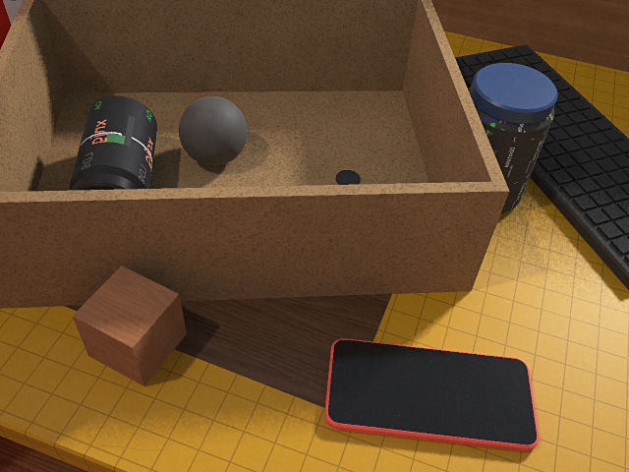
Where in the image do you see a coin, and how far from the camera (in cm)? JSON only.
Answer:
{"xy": [347, 177], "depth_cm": 63.2}

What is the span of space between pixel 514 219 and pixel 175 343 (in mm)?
337

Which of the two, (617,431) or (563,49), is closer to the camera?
(617,431)

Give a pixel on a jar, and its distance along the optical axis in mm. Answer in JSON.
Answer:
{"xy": [116, 147], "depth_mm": 551}

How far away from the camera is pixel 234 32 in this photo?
2.190 feet

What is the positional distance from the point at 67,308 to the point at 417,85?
40.9 centimetres

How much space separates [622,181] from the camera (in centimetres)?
63.0

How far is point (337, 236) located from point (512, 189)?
0.198m

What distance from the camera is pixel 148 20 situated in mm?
649

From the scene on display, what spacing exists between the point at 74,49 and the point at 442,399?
509mm

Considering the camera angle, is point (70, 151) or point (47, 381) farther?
point (70, 151)

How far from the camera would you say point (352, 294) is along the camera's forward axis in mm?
539

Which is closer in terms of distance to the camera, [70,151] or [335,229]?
[335,229]

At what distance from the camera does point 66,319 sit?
1.677 feet

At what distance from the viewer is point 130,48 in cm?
67.1

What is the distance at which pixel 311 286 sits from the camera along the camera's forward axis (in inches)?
20.73

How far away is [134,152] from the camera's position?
0.558 m

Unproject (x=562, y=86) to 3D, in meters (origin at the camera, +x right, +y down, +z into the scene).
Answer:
(0.288, -0.174, 0.737)

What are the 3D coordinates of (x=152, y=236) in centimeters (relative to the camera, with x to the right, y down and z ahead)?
(-11.9, 0.0, 46.6)
